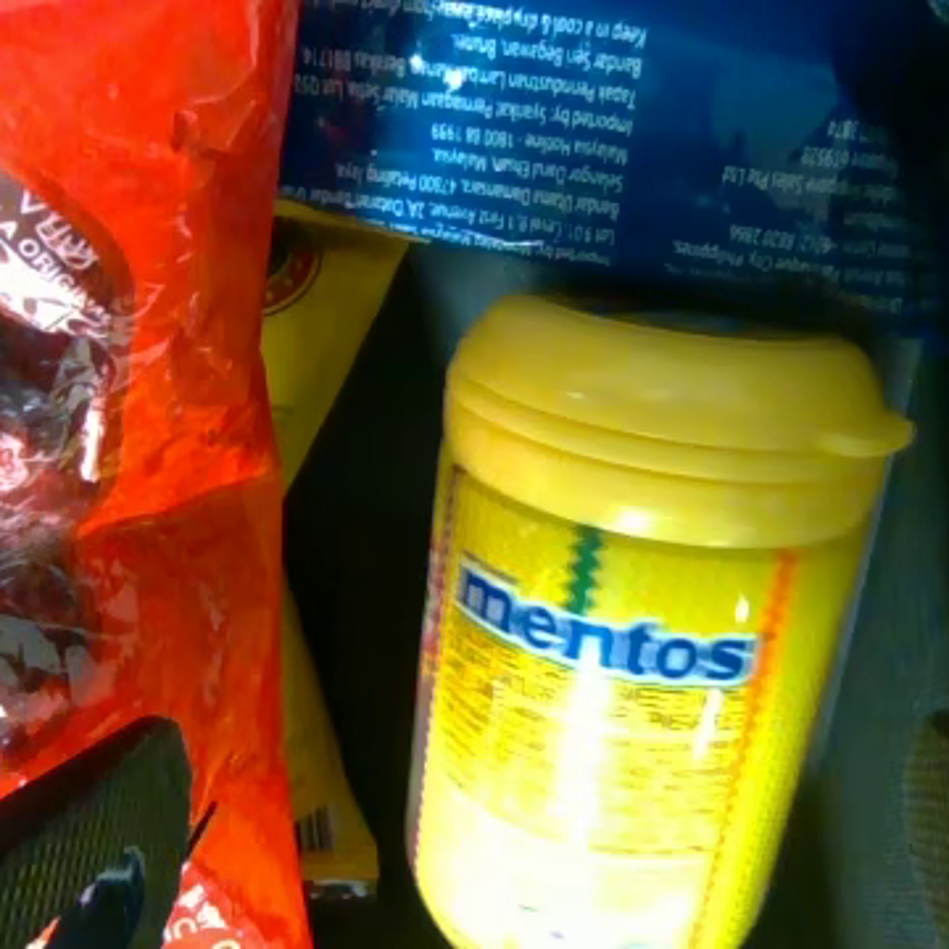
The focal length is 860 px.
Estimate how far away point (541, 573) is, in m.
0.09
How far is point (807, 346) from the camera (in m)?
0.10
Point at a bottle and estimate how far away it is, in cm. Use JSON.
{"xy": [665, 457], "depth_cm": 8.8}
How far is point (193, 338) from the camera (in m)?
0.08
